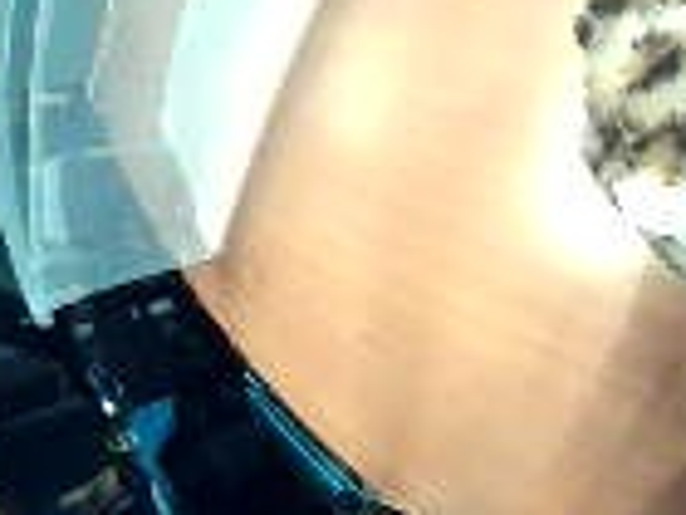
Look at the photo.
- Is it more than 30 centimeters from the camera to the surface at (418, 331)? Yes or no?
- No.
